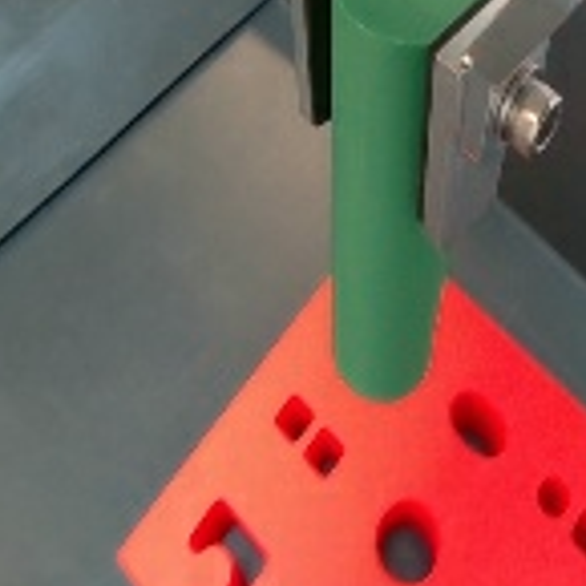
Looking through the camera, the surface at (256, 462) is about 38.1 centimeters away.
Looking through the camera, the surface at (204, 575) is about 36.2 centimeters away.
Looking through the camera, the surface at (511, 42) is about 10.8 centimeters away.
Looking through the camera, the surface at (385, 361) is about 18.2 centimeters away.
Looking through the camera, the surface at (539, 402) is about 37.4 centimeters away.
Looking through the camera, the surface at (385, 151) is about 13.4 centimeters away.
